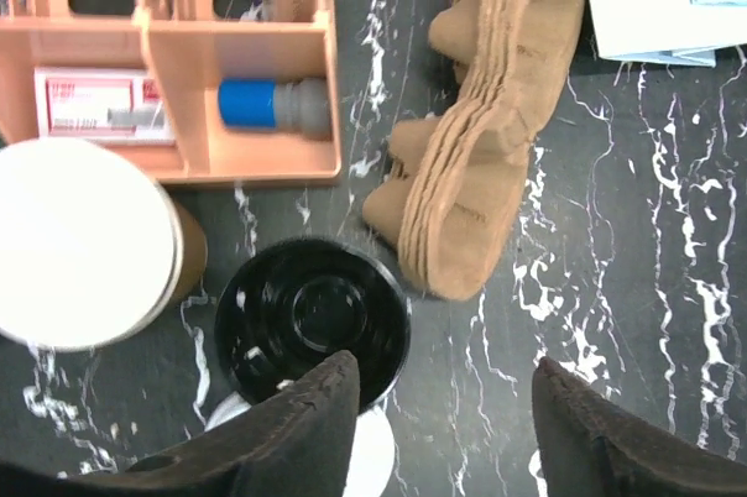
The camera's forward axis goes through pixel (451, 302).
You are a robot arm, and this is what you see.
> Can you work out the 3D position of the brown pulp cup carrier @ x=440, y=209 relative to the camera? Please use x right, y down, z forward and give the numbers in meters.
(-0.005, -0.044, 0.255)
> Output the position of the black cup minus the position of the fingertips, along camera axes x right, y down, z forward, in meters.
(-0.082, -0.017, 0.178)
